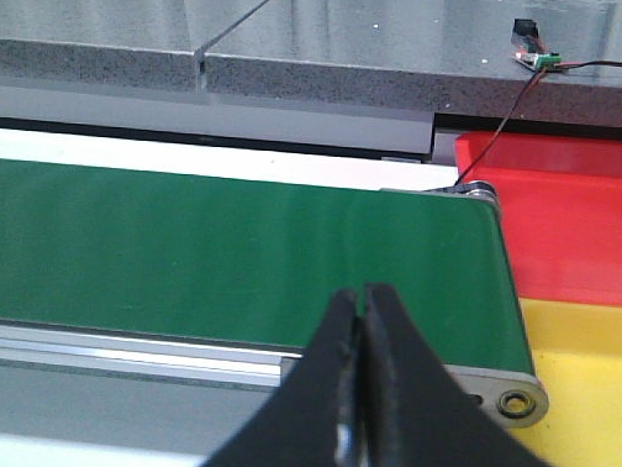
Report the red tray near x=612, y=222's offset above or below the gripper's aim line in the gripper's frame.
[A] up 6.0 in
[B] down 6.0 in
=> [B]
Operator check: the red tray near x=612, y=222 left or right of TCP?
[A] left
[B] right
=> [B]
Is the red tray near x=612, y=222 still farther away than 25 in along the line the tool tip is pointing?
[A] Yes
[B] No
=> [B]
